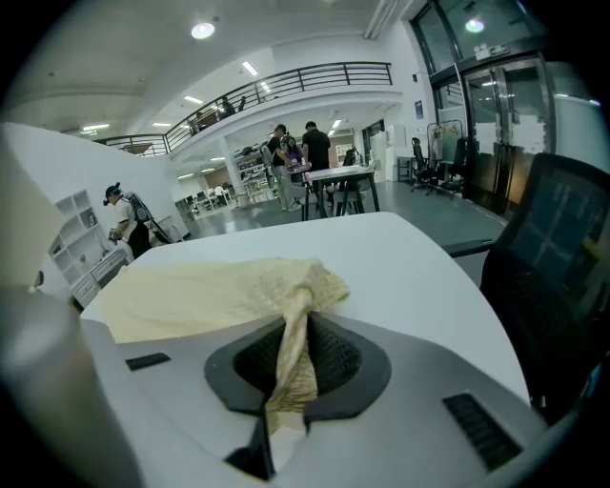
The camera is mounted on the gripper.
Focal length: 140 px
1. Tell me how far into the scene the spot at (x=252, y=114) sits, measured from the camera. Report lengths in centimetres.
about 328.9 centimetres
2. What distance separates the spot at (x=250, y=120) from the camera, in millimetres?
about 3388 millimetres
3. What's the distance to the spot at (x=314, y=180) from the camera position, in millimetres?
about 1388 millimetres
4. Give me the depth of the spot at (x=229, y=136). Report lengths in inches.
about 151.0 inches
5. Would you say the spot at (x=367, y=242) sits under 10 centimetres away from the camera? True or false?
false
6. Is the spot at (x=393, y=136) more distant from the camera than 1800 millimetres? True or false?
true
